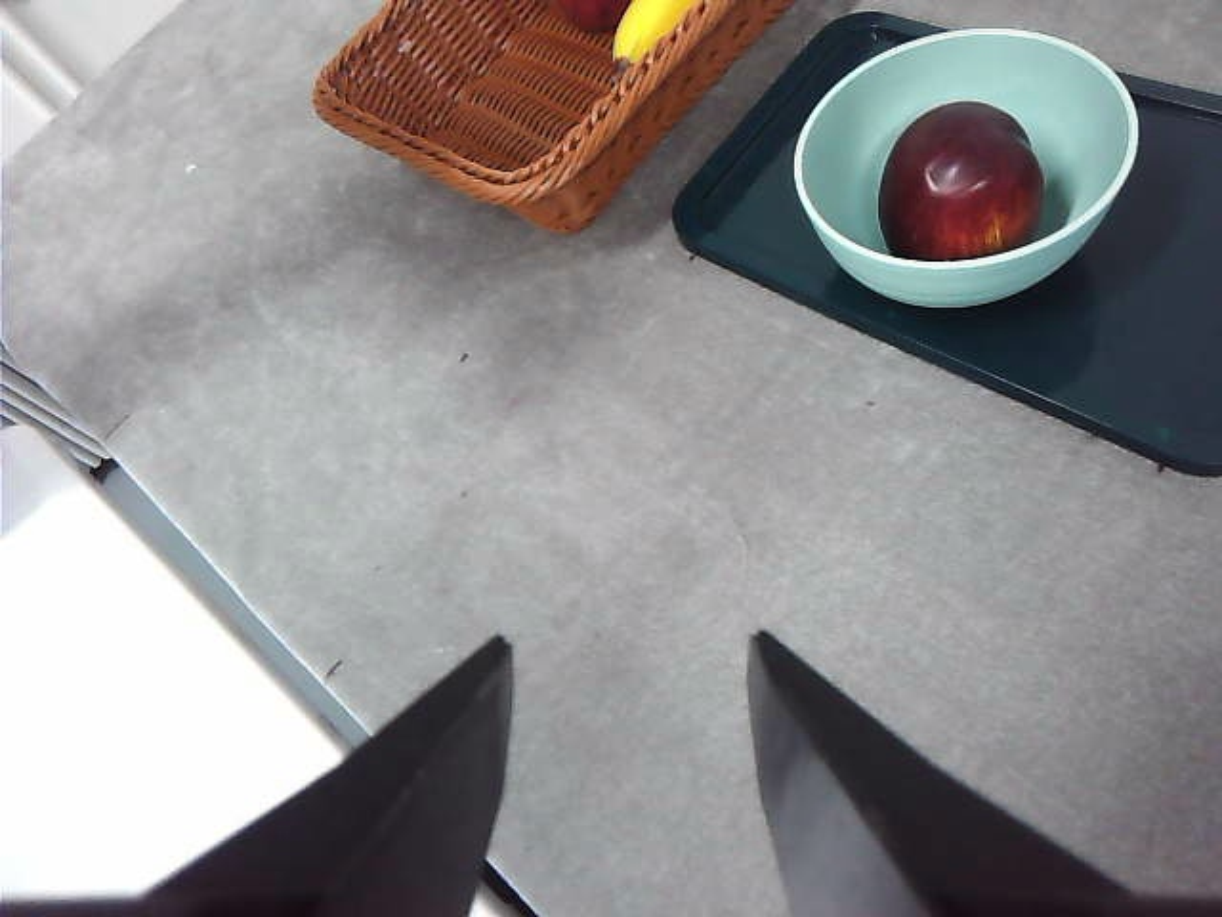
Prompt: Give me the width of the teal bowl at (1075, 113), please. Give it in cm.
Response: 11.8

Prompt: What distance separates the teal bowl at (1075, 113) from the camera, in cm?
Response: 33.2

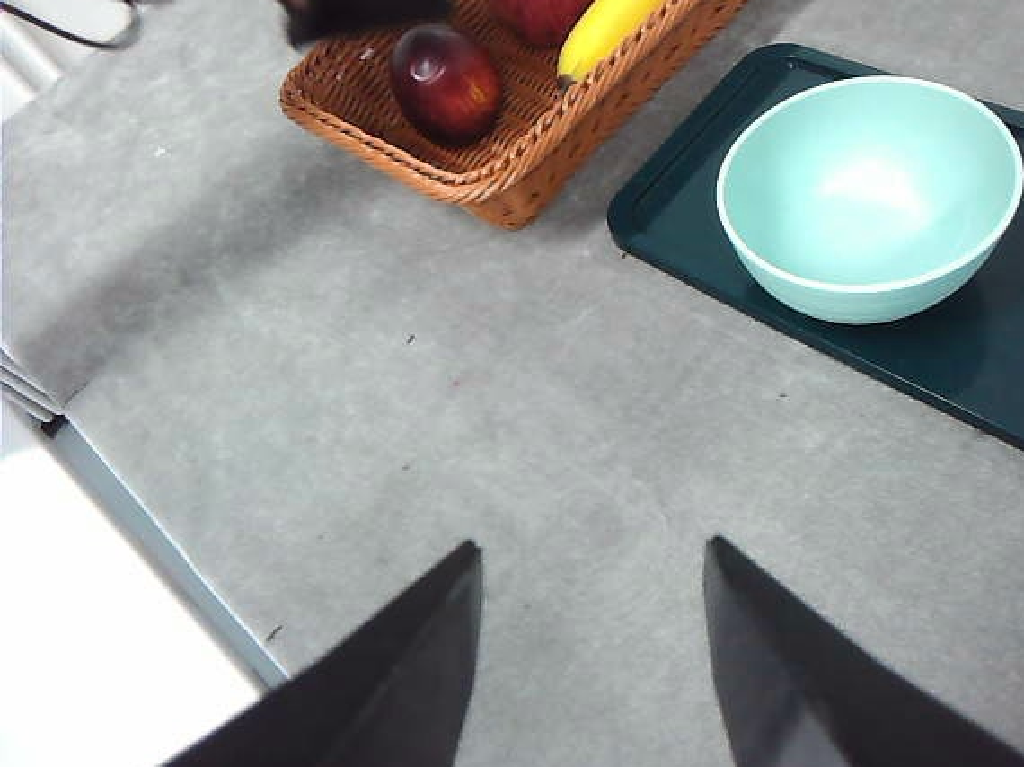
Prompt: Give me the width of the green bowl at (868, 193), please. Give it in cm.
Response: 11.9

Prompt: What distance separates the brown wicker basket at (505, 176) from the camera, in cm?
Response: 39.1

